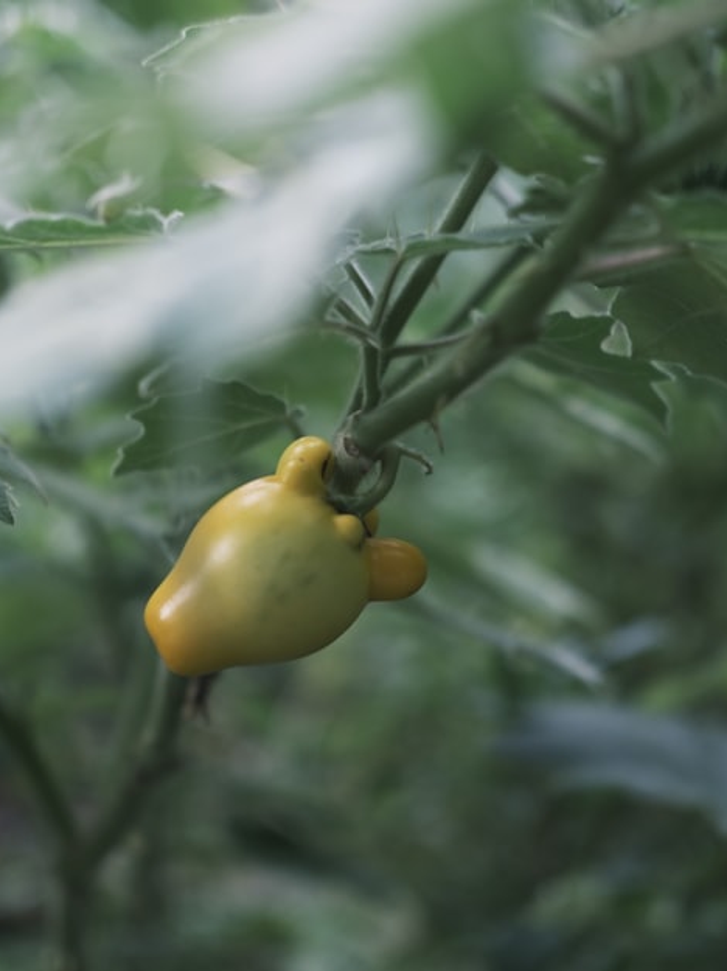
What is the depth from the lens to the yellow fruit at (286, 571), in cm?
37.7
